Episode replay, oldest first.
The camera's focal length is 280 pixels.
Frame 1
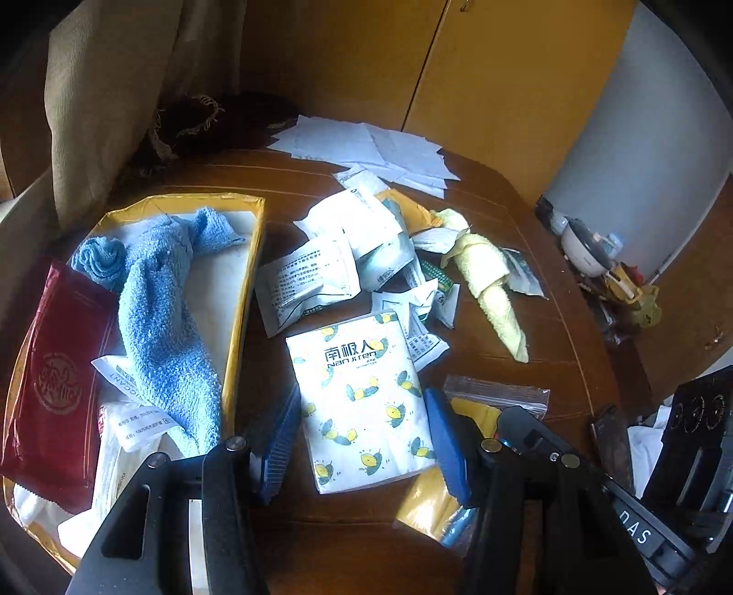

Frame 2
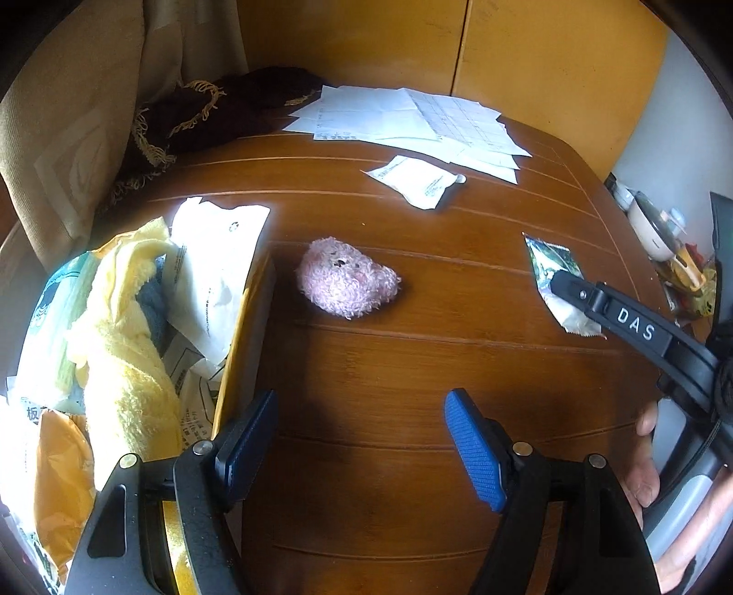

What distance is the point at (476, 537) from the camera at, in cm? 10.8
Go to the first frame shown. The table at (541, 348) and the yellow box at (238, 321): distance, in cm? 28.9
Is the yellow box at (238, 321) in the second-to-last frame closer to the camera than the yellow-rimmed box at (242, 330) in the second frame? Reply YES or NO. NO
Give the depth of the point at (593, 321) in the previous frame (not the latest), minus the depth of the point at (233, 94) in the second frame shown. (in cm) 5.6
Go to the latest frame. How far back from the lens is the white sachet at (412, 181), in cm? 23.0
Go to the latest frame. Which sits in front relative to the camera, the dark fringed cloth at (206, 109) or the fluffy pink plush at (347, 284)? fluffy pink plush
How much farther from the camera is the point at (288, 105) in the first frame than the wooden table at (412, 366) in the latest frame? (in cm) 30.8
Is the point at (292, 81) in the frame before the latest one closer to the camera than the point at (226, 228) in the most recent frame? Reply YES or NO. NO
